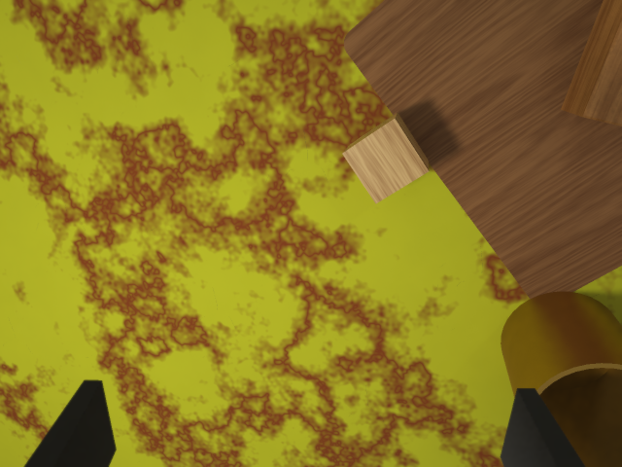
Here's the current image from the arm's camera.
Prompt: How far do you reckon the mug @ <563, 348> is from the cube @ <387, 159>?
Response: Best guess: 156 millimeters.

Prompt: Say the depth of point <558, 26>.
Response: Somewhere near 314 millimeters.

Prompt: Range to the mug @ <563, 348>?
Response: Somewhere near 302 millimeters.

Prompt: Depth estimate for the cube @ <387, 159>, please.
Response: Roughly 321 millimeters.

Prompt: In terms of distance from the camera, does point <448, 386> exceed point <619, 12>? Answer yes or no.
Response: Yes

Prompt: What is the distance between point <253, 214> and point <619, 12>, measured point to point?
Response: approx 266 millimeters

